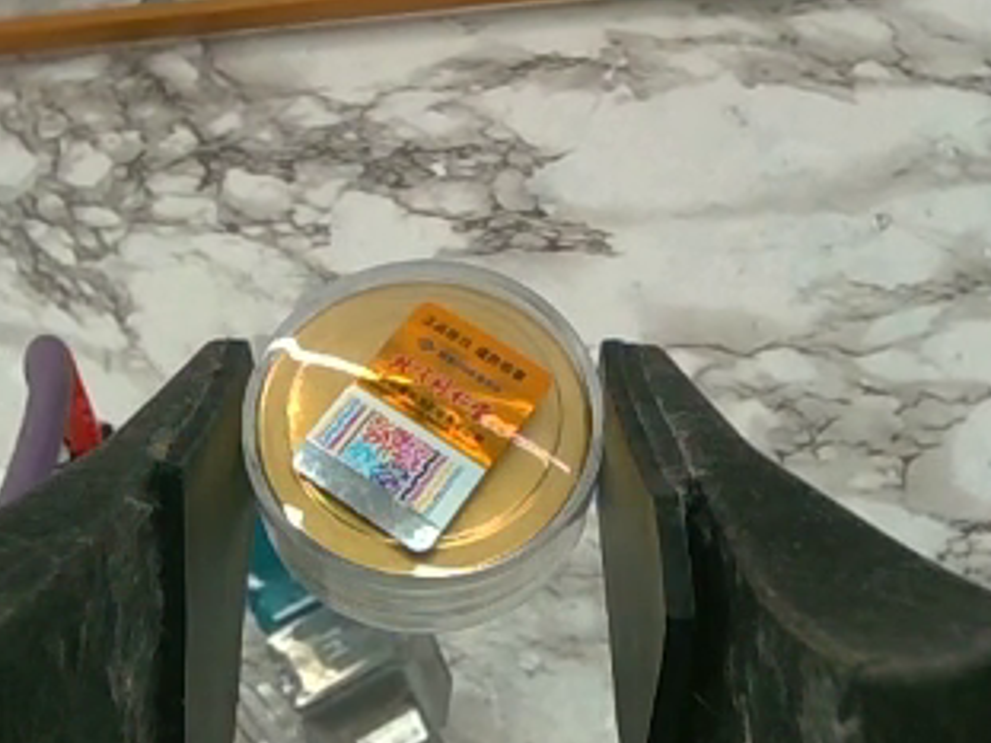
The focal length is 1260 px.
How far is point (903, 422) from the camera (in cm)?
43.1
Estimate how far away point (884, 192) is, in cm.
48.9
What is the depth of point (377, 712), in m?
0.397
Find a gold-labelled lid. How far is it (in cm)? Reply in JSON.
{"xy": [326, 352], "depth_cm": 14.0}
